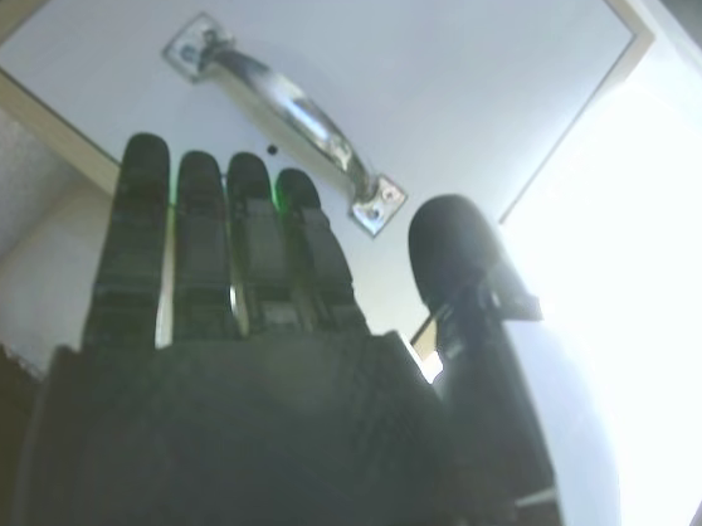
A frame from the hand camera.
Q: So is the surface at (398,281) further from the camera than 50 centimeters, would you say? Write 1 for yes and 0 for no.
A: 0
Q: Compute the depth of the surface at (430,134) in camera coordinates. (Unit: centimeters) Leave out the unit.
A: 22.3
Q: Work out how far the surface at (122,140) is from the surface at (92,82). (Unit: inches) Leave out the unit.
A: 1.2
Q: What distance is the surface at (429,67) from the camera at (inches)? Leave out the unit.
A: 8.8
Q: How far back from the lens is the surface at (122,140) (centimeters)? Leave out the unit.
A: 18.9
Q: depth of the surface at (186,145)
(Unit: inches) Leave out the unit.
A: 7.7
